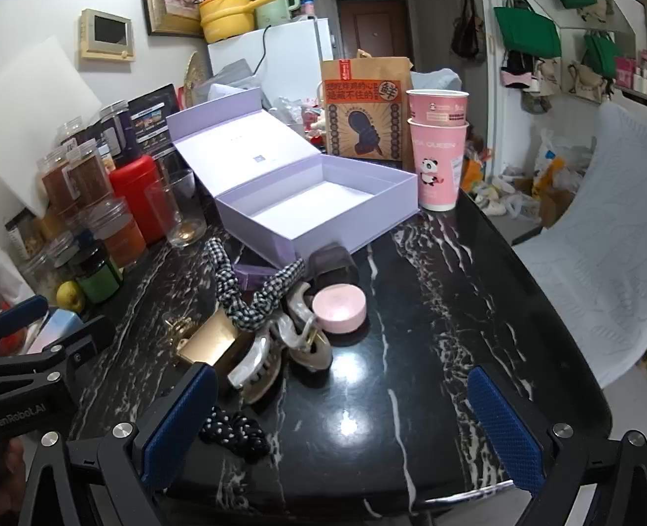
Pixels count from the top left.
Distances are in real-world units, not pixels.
Point (507, 314) is how far from point (434, 333)?
8.0 cm

So how far away from us is point (375, 433) in this picture?
19.2 cm

Say the depth of point (507, 314).
25.4 cm

How far from the camera would you say point (522, 128) is?
167.8 cm

I'd like to know the distance between point (319, 367) and point (488, 111).
221.0 cm

Depth estimate for point (488, 111), please.
171.9 cm

Point (282, 303) to point (522, 128), how far?
225.6 cm

